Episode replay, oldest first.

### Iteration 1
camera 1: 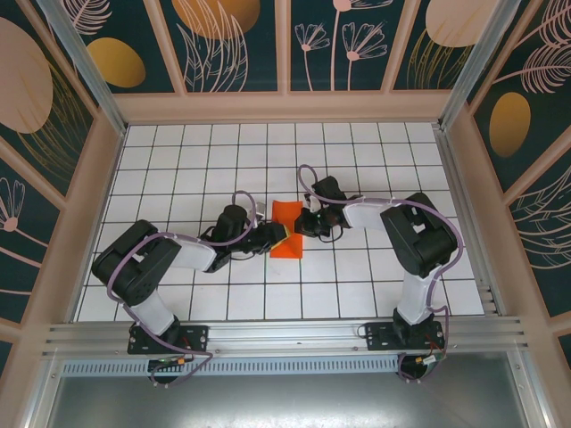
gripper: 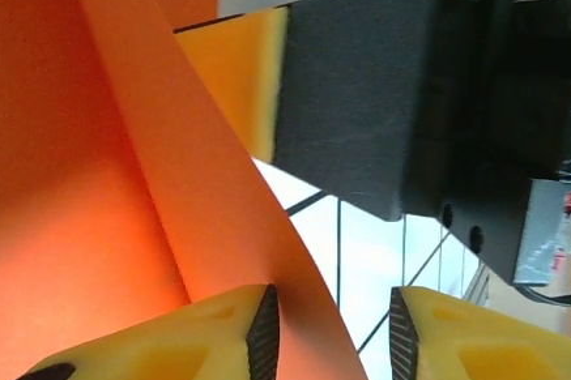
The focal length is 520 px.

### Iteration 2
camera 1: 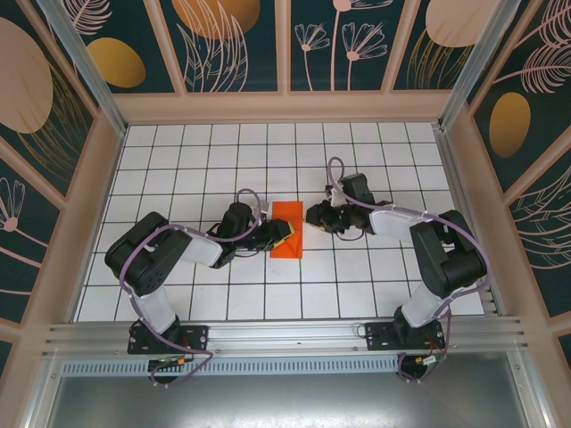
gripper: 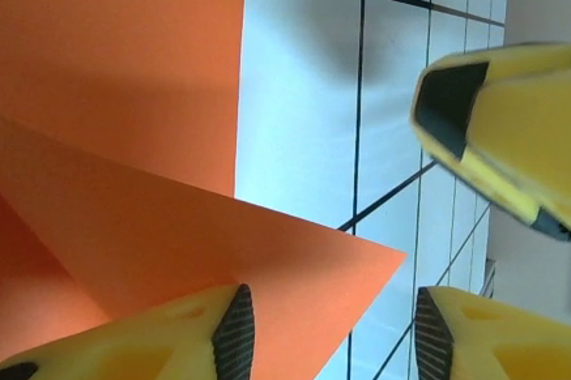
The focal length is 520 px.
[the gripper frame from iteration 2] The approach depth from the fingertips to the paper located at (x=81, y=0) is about 0.03 m.
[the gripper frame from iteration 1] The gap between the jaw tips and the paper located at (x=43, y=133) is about 0.07 m.
